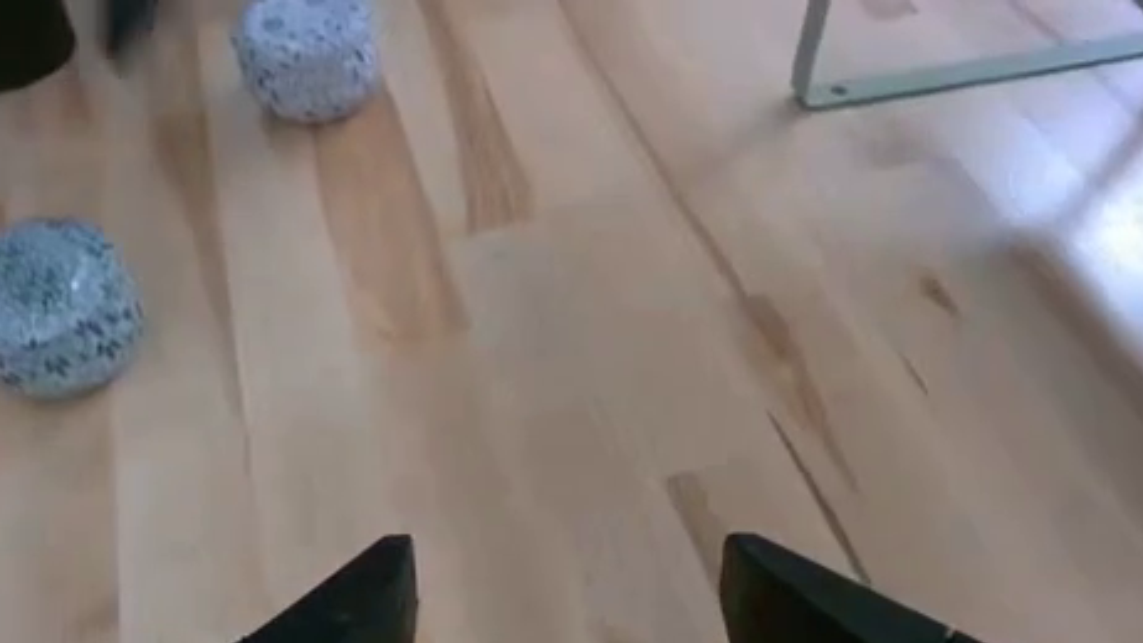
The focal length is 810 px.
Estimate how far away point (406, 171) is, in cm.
35.0
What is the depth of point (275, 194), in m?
0.346
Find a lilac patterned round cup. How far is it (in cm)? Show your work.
Position in the image: (293, 75)
Edge pixels: (238, 61), (377, 61)
Size in pixels = 377 - 238 = 139 px
Actual size ≈ 5.9 cm
Distance from the camera = focal length × actual size / size in pixels = 810 × 5.9 / 139 = 34.4 cm
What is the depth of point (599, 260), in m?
0.317
